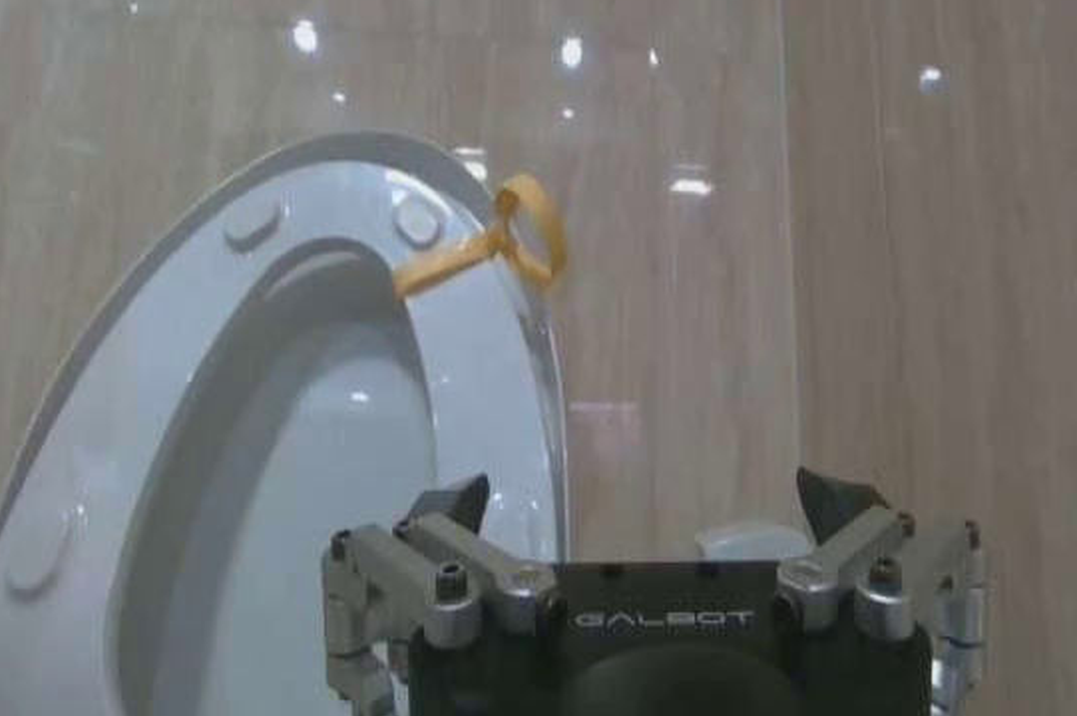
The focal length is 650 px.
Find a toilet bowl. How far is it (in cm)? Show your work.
Pixel: (249, 404)
Edges: (24, 449), (564, 449)
Span in the image = 564 - 24 = 540 px
Physical span ≈ 38.1 cm
Depth = focal length · physical span / span in the image = 650 · 38.1 / 540 = 45.9 cm
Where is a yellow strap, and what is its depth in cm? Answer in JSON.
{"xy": [440, 265], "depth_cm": 49.7}
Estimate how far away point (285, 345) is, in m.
0.515
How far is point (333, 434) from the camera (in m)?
0.521
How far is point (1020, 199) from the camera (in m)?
0.424
